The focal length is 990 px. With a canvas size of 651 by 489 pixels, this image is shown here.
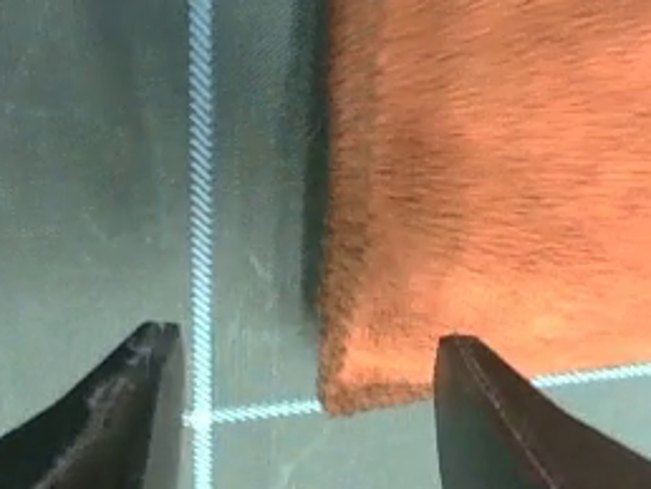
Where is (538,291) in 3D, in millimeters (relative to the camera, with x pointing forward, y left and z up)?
(182, -39, -9)

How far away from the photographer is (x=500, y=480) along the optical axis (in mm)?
98

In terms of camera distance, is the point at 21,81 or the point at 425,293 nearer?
the point at 21,81

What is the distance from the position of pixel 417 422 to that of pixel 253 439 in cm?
3.3

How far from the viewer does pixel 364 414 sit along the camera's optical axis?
194mm

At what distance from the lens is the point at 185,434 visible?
7.37 inches

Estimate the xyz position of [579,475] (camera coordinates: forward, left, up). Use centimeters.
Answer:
(8.8, -2.2, -2.0)

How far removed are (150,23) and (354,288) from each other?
0.06 meters

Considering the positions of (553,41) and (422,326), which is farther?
(422,326)

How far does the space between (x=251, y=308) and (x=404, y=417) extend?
4.4 centimetres

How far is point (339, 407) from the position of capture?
0.19 meters

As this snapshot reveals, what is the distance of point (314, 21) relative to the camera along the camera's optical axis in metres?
0.14

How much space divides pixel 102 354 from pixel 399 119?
65mm

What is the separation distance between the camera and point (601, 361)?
19.8cm

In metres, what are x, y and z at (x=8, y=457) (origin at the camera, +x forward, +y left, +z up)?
(0.094, 0.030, -0.020)

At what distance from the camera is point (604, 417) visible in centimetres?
20.9

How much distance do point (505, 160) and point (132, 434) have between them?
0.266 ft

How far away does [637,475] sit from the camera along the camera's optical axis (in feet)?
0.29

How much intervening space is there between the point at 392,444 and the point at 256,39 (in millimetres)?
94

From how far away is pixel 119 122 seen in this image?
0.14 m
